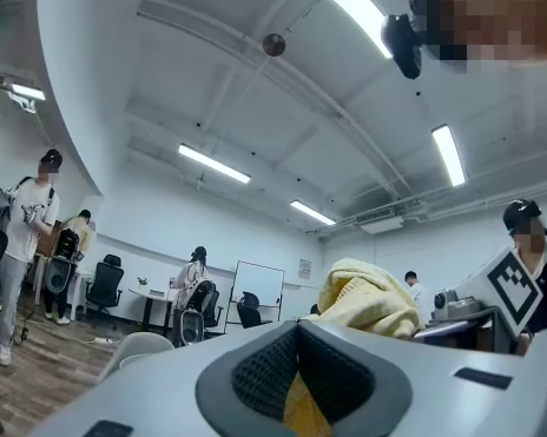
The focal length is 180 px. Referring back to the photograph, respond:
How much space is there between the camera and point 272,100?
6.851 feet

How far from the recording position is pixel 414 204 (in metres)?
2.57

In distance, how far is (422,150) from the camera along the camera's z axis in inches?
84.59

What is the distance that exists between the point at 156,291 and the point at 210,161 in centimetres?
208.4

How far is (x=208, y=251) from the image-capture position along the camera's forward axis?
134.49 inches

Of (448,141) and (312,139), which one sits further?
(312,139)

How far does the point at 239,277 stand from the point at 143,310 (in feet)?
6.19

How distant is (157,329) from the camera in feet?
8.17

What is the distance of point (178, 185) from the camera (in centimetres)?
341.6

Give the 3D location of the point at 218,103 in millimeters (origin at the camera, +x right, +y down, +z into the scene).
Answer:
(-728, -1495, 2104)

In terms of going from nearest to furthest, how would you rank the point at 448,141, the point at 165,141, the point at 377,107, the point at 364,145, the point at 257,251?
the point at 448,141 → the point at 377,107 → the point at 364,145 → the point at 165,141 → the point at 257,251

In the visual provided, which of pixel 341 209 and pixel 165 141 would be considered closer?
pixel 165 141

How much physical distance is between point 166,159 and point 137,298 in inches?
99.66

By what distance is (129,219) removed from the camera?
2794mm

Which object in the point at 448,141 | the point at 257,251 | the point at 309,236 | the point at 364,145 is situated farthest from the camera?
the point at 309,236

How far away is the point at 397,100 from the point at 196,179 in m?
3.26

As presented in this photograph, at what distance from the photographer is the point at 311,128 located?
236.5 centimetres

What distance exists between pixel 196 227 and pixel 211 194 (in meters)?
0.78

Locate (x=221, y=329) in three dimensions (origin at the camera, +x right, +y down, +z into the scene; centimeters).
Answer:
(-104.9, 208.2, 298.5)

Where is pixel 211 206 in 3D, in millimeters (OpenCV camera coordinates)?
(-1289, -255, 3676)

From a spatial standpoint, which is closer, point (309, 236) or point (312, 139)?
point (312, 139)

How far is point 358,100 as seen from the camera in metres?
1.87

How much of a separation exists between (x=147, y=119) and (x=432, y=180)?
4870mm
